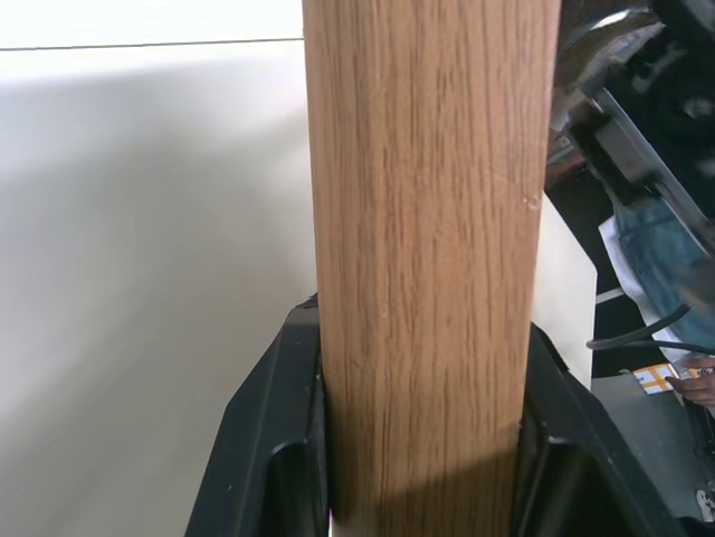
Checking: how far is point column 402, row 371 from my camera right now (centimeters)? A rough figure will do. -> roughly 6 cm
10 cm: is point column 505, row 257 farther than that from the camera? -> no
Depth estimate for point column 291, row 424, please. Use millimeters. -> roughly 58 mm
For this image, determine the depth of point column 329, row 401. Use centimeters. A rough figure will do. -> roughly 7 cm
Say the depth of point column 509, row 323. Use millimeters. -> roughly 61 mm
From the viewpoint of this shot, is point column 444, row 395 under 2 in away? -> no
